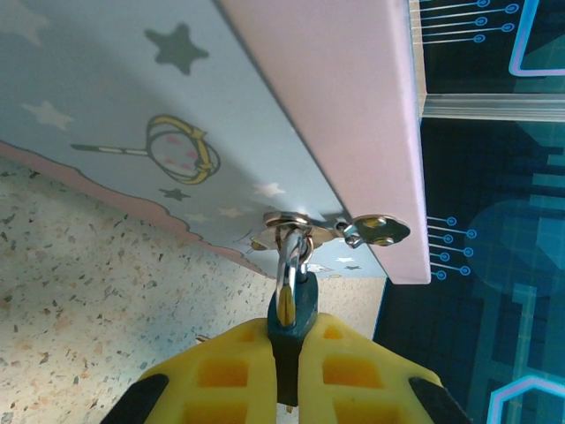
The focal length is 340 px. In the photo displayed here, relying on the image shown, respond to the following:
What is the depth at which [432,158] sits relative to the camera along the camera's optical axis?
0.746m

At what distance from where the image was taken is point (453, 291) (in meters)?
0.651

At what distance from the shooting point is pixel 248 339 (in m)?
0.078

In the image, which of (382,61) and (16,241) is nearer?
(382,61)

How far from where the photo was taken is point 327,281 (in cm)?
35.0

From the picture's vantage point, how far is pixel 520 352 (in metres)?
0.580

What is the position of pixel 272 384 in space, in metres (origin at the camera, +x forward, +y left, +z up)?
(0.060, 0.002, -0.030)

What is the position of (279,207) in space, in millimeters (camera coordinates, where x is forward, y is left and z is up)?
(84, 1, 1)

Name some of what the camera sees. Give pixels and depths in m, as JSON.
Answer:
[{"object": "dark teal padlock", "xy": [295, 311], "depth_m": 0.078}, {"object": "pale blue tin", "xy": [177, 132], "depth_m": 0.063}]

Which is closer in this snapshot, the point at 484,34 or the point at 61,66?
the point at 61,66

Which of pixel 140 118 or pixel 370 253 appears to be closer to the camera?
pixel 140 118

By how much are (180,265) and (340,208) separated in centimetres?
10.4

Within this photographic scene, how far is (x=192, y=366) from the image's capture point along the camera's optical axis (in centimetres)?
6.6

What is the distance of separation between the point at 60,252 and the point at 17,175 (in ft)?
0.090

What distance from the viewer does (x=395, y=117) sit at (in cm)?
5.1

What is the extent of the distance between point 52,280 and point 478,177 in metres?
0.757

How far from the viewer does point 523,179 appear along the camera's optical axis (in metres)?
0.658
